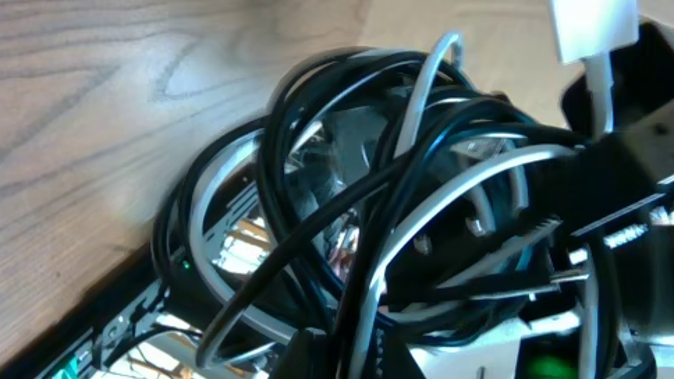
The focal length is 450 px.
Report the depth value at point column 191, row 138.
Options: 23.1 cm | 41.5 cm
41.5 cm
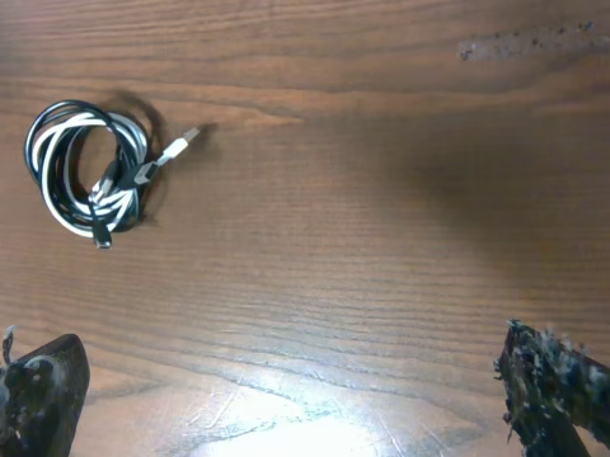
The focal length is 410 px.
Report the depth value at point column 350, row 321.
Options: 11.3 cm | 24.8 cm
24.8 cm
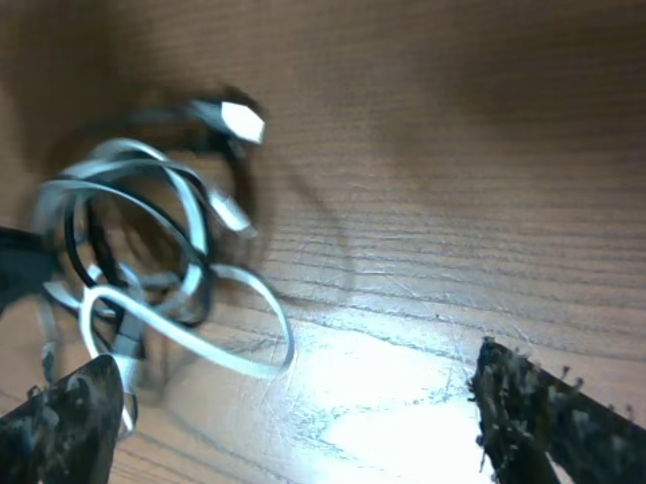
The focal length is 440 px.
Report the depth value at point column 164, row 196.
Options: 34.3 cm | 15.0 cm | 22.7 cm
22.7 cm
